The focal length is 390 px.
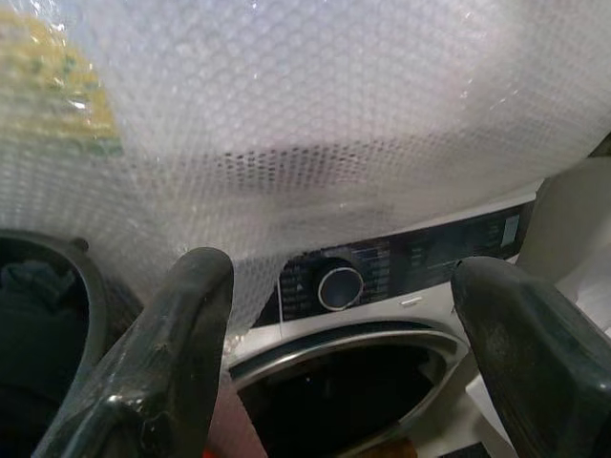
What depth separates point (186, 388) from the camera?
0.215 feet

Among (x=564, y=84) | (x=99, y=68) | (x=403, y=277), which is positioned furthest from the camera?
(x=403, y=277)

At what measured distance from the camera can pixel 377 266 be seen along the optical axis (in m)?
0.400

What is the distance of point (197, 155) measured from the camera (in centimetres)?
22.3

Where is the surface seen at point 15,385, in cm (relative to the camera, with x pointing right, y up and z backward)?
(-13.3, -7.0, -17.2)

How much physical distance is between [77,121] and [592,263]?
0.497 metres

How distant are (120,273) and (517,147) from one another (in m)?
0.316

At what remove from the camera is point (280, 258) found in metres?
0.329

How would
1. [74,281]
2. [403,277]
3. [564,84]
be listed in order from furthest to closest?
[403,277] → [564,84] → [74,281]

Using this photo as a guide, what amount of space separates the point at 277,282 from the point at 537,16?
272mm

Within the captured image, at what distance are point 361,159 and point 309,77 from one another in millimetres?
76

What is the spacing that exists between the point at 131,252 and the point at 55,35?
131 millimetres

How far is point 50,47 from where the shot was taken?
0.540ft

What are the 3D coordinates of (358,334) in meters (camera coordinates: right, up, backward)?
(0.057, -0.120, -0.446)

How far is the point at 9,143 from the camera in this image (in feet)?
0.613

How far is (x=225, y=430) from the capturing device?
1.395 feet

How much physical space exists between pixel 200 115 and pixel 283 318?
0.781 feet

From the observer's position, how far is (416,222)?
1.205 feet

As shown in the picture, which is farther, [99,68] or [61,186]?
[61,186]

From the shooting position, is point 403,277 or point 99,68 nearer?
point 99,68

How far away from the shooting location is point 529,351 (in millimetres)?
68

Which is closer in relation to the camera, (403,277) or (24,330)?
(24,330)

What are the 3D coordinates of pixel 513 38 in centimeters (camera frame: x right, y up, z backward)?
(12.5, 11.8, -23.2)
